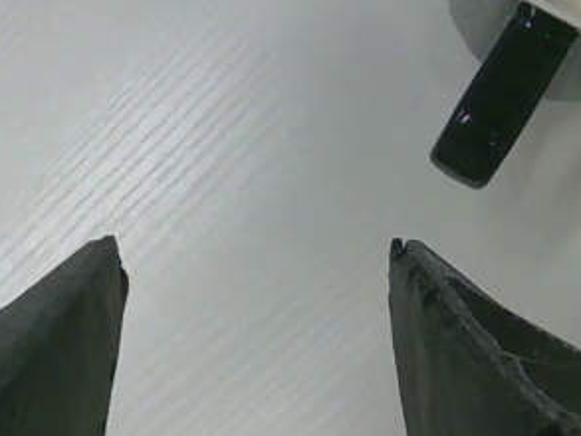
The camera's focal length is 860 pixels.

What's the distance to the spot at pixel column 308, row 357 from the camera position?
The camera is 29.0 centimeters from the spot at pixel column 308, row 357.

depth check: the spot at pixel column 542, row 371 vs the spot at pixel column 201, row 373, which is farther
The spot at pixel column 201, row 373, by depth.

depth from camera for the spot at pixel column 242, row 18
It's 30.0 centimeters away.

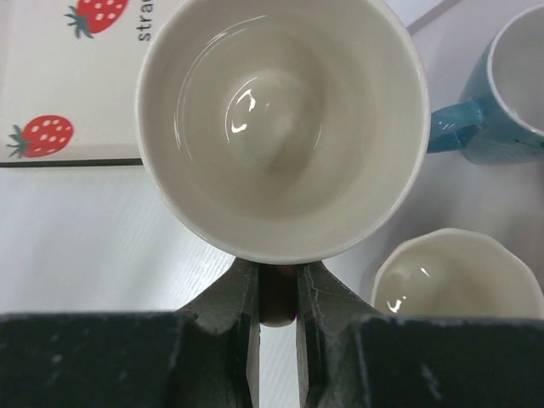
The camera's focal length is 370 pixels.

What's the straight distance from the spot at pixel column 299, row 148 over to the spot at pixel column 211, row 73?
They're about 4.0 centimeters apart.

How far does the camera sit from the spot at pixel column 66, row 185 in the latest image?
33.4 centimeters, roughly.

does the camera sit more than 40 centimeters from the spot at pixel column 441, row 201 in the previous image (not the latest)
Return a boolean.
false

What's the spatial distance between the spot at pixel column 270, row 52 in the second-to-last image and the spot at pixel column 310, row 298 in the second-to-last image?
Just about 8.6 centimeters.

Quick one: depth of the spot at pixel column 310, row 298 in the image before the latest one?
29.2 centimeters.

